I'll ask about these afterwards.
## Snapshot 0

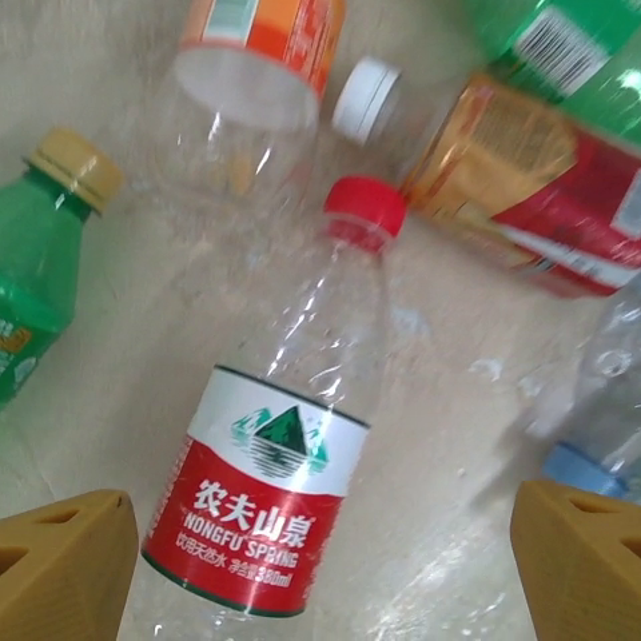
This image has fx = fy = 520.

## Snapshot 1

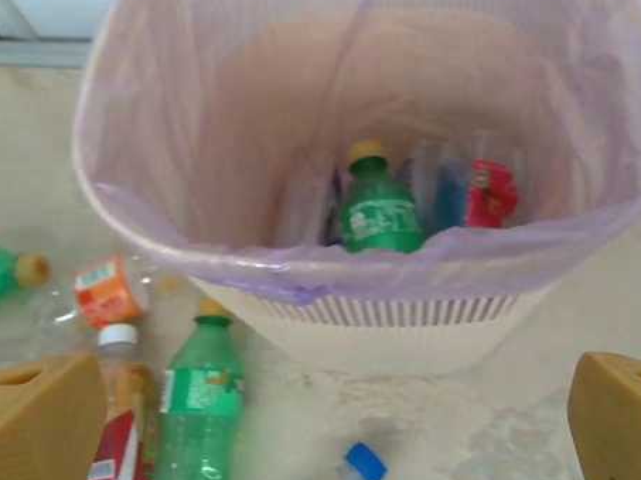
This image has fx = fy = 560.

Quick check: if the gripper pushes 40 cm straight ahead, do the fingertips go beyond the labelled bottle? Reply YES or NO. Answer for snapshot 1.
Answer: YES.
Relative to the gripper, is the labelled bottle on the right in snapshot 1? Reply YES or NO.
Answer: NO.
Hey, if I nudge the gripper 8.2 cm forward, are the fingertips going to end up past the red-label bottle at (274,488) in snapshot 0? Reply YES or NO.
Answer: YES.
